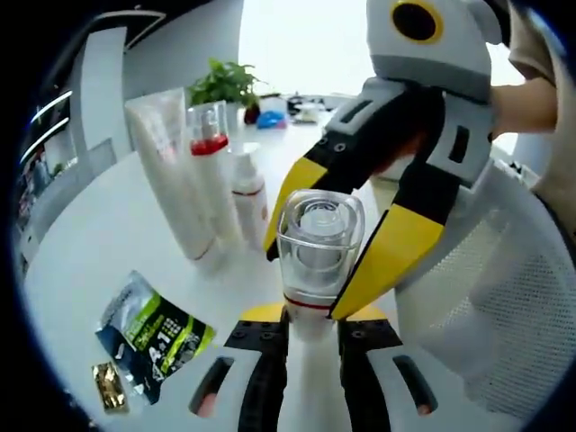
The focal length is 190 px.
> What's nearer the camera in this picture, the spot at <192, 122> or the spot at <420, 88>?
The spot at <420, 88>
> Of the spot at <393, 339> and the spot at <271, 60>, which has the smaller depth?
The spot at <393, 339>
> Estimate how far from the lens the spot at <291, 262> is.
About 6.8 cm
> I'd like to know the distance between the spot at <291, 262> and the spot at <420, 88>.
About 11.5 cm
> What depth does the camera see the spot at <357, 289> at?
About 6.1 cm
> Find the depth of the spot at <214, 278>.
About 18.4 cm
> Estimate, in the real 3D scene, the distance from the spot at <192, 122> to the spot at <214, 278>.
About 15.9 cm
